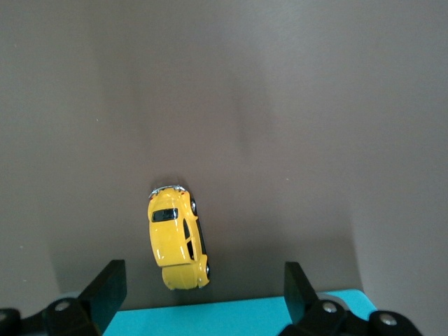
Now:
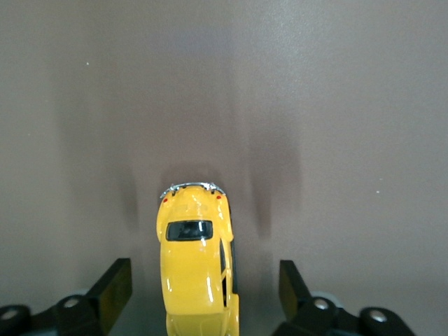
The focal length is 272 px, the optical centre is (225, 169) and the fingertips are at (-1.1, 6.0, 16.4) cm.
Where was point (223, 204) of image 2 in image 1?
[186, 197]
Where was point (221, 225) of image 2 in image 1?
[185, 210]
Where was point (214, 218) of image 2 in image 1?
[180, 206]
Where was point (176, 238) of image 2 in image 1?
[157, 220]
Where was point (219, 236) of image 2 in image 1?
[183, 217]
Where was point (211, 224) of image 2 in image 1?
[177, 210]
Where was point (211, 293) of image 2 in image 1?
[183, 251]
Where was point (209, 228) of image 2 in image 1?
[176, 212]
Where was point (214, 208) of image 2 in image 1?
[180, 200]
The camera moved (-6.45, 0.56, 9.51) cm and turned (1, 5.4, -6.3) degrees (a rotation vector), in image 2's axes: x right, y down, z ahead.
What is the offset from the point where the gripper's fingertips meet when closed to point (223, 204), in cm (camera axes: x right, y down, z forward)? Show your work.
Match in image 1: (186, 197)
Lens distortion: small
Without the rotation = (186, 197) rotated by (-1, -5.4, 6.3) degrees = (156, 196)
Disparity in x = 156 − 223 = -67 px
Pixels from centre = 156 − 225 = -69 px
Depth = (focal length × move right − pixels from centre × move ahead) ÷ disparity = (272 × (-6.45) − (-69) × 9.51) ÷ (-67) = (-1754.4 − (-656.19)) ÷ (-67) = -1098.21 ÷ (-67) = 16.4 cm
Right of the camera = (x − centre x) × depth ÷ focal length = (223 − 225) × 16.4 ÷ 272 = -0.1 cm
Down from the camera = (y − centre y) × depth ÷ focal length = (204 − 169) × 16.4 ÷ 272 = 2.1 cm
Offset = (right, down, depth) − fingertips = (-0.1, 2.1, 16.4) − (-1.1, 6.0, 16.4) = (1.0, -3.9, 0.0) cm
Is that point where the fingertips would close? no
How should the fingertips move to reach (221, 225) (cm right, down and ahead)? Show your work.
Match in image 1: (185, 210)
Lens distortion: small
Without the rotation = (185, 210) rotated by (-1, -5.4, 6.3) degrees = (154, 210)
Disparity in x = 154 − 221 = -67 px
Pixels from centre = 154 − 225 = -71 px
Depth = (focal length × move right − pixels from centre × move ahead) ÷ disparity = (272 × (-6.45) − (-71) × 9.51) ÷ (-67) = (-1754.4 − (-675.21)) ÷ (-67) = -1079.19 ÷ (-67) = 16.1 cm
Right of the camera = (x − centre x) × depth ÷ focal length = (221 − 225) × 16.1 ÷ 272 = -0.2 cm
Down from the camera = (y − centre y) × depth ÷ focal length = (225 − 169) × 16.1 ÷ 272 = 3.3 cm
Offset = (right, down, depth) − fingertips = (-0.2, 3.3, 16.1) − (-1.1, 6.0, 16.4) = (0.9, -2.7, -0.3) cm
Is that point where the fingertips would close? no
